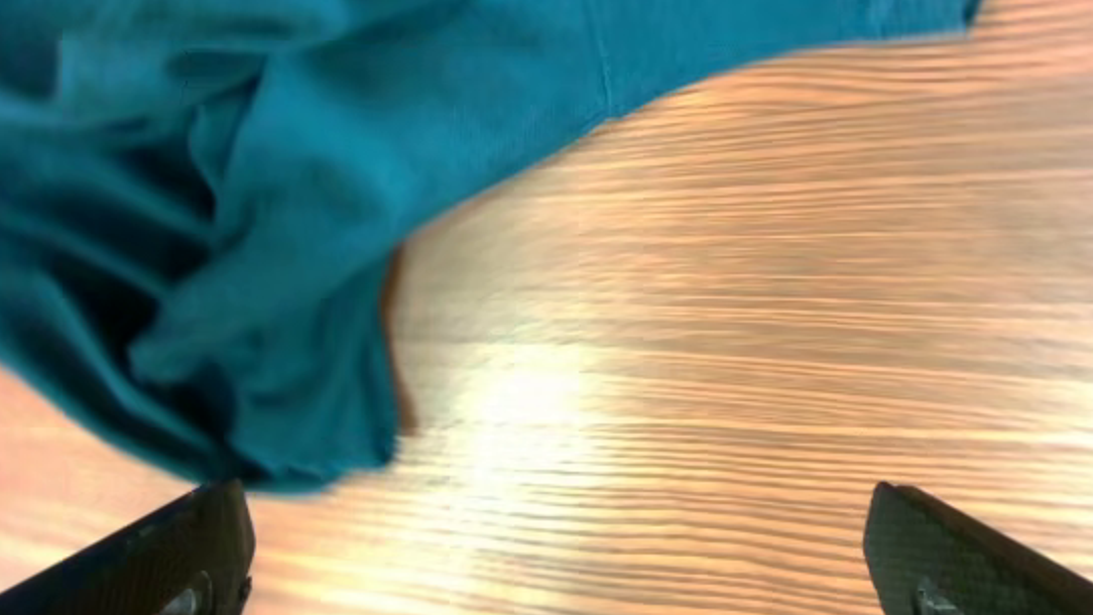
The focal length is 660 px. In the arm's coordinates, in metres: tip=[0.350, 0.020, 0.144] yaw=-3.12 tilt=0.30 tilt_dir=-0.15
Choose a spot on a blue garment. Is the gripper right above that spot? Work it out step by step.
Blue garment: pixel (240, 85)
Going straight down, the gripper lands at: (701, 216)
Error right in the image ≈ -0.192 m
Error up in the image ≈ 0.039 m
Image right, in the arm's axes = (cos(yaw), sin(yaw)) = (cos(-3.12), sin(-3.12)) = (-1.000, -0.022)
Image up, in the arm's axes = (-sin(yaw), cos(yaw)) = (0.022, -1.000)
Move = error right * image right + error up * image up = -0.192 * (-1.000, -0.022) + 0.039 * (0.022, -1.000) = (0.193, -0.035) m
Target = tip + move = (0.350, 0.020) + (0.193, -0.035) = (0.543, -0.015) m
Distance to move = sqrt(0.193^2 + (-0.035)^2) = 0.196 m
Lined up (within 0.02 m)? 0.196 >= 0.02, so no
